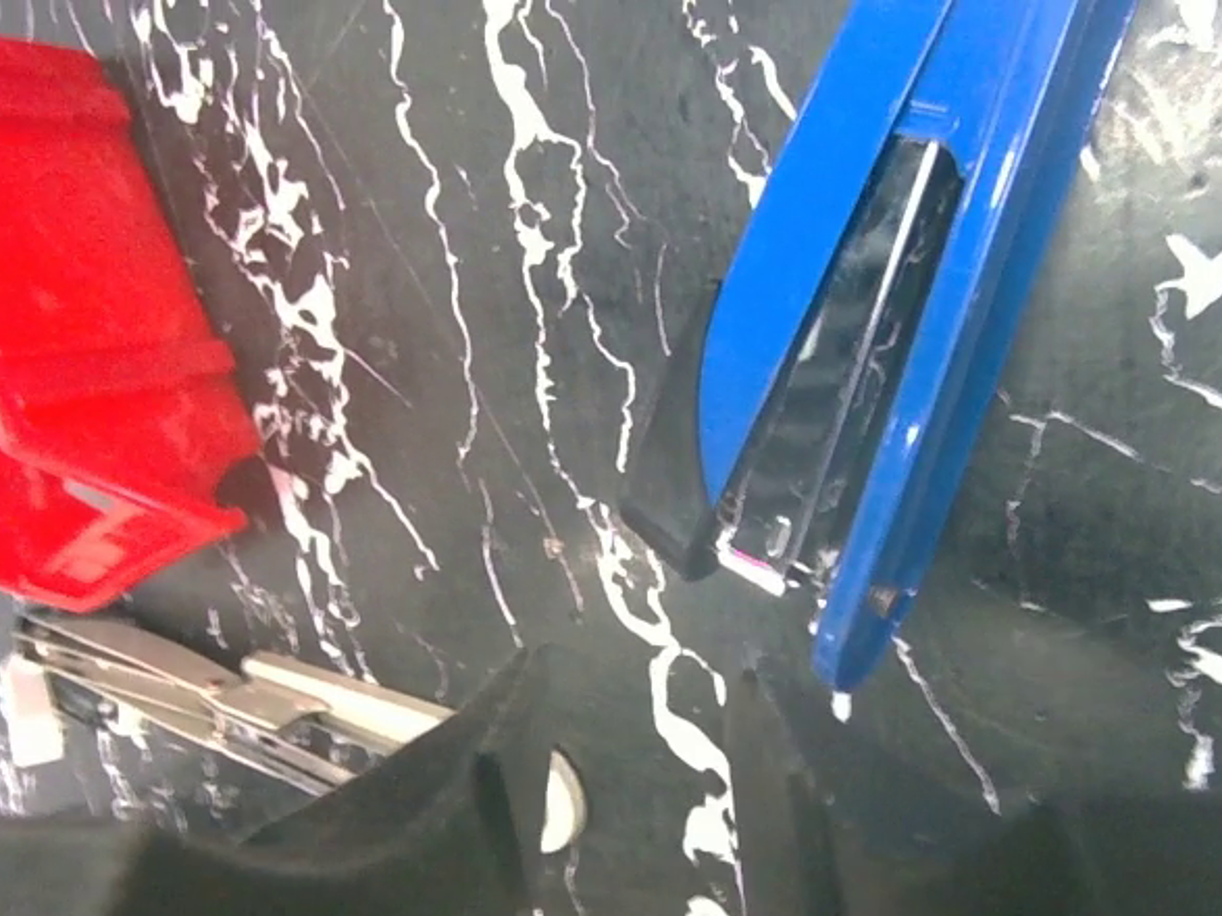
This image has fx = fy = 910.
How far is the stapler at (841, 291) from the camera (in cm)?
17.2
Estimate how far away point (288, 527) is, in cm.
31.7
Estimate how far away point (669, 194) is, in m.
0.209
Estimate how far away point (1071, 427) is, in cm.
17.7
